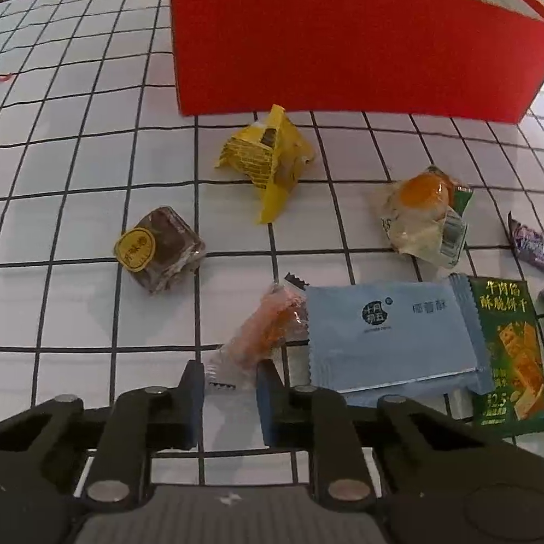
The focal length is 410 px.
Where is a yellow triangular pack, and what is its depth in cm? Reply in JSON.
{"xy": [268, 160], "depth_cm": 19.1}
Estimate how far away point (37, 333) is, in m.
0.182
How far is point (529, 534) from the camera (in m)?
0.039
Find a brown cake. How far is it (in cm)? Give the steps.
Pixel: (159, 247)
Opposite edges: (131, 275), (190, 226)
Apparent span = sqrt((190 - 131)**2 + (275 - 226)**2) = 77 px
Actual span ~ 3.4 cm
Depth = focal length * actual span / apparent span = 410 * 3.4 / 77 = 18.1 cm
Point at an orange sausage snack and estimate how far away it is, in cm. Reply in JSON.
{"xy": [261, 329], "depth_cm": 17.0}
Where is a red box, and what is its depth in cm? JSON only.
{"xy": [353, 51], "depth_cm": 21.0}
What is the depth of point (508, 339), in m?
0.169
